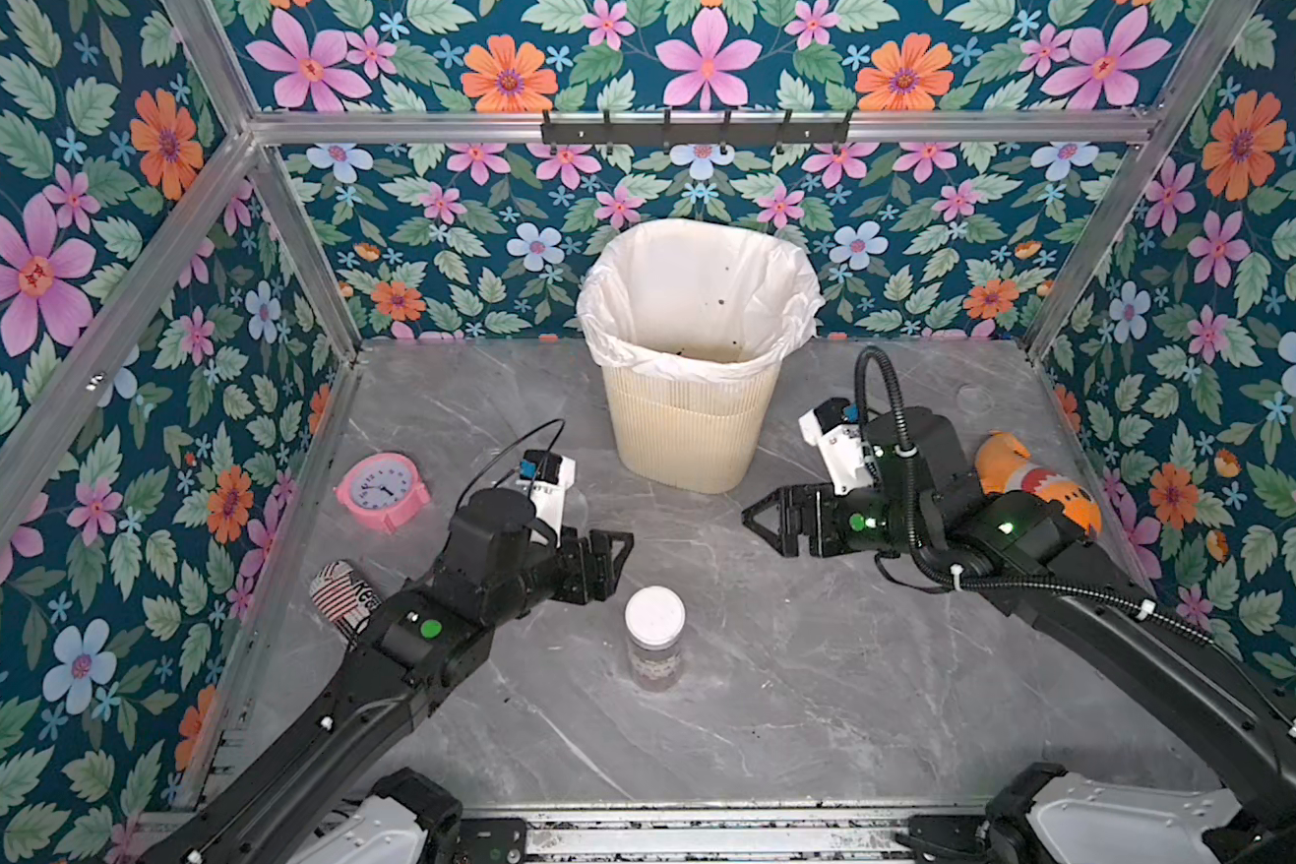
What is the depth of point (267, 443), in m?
1.038
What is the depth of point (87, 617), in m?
0.721
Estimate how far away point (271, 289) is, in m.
1.047
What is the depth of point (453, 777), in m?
0.808
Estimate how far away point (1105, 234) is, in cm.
107.0
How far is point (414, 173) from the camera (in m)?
1.016
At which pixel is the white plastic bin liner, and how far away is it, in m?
(695, 300), 0.993 m
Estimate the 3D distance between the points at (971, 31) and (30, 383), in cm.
105.7
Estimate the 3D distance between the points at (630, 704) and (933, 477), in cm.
49.0
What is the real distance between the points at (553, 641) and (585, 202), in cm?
61.3
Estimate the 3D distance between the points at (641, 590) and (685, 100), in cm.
62.0
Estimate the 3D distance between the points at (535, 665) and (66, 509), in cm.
51.2
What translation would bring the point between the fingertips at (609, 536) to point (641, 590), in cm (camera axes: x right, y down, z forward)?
3.4, 5.7, -0.7
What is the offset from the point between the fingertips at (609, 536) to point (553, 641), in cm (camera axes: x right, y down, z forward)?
-7.9, 15.4, 12.7
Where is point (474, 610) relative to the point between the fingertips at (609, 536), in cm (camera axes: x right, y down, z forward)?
-9.6, 2.4, -19.8
